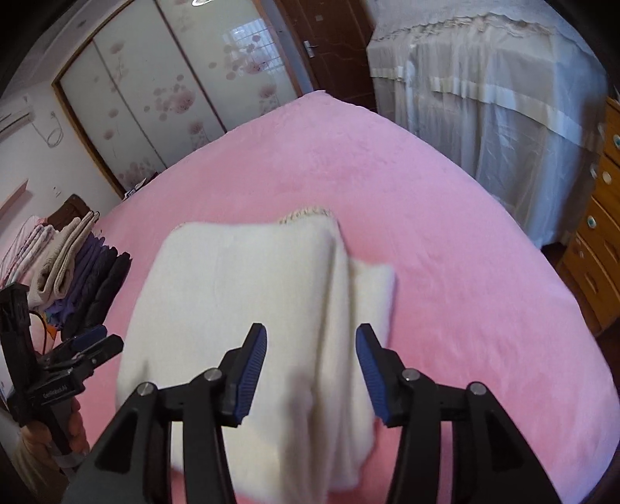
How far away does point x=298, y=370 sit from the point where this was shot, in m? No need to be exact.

Looks like 0.16 m.

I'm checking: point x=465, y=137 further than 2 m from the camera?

no

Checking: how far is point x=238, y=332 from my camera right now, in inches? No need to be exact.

Its depth is about 8 in.

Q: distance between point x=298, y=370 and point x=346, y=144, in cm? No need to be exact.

Roughly 45 cm in a straight line.

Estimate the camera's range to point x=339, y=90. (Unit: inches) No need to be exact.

It's 81 in away.

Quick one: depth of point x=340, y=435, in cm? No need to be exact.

Around 14 cm.

